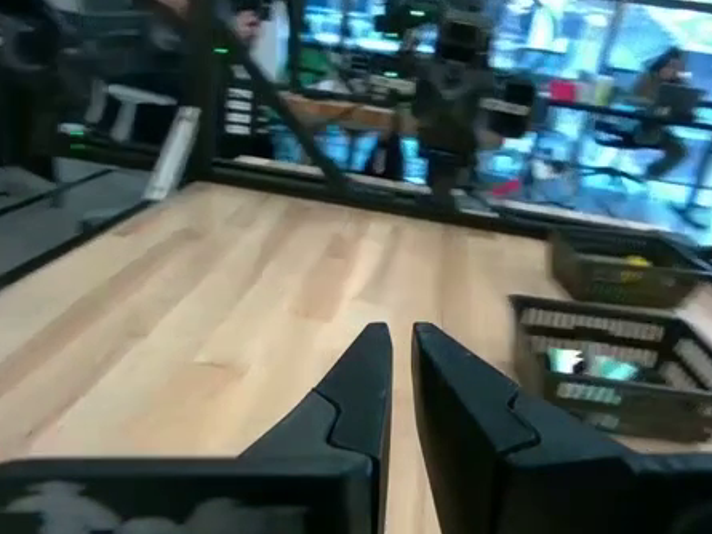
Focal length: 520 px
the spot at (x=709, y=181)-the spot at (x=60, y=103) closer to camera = the spot at (x=60, y=103)
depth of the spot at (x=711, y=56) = 3.61 metres
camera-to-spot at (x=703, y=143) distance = 3.77 metres
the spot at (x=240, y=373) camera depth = 0.38 metres
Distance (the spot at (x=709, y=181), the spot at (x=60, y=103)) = 4.36 metres
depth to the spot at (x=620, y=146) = 3.87 metres
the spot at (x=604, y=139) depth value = 3.87 metres
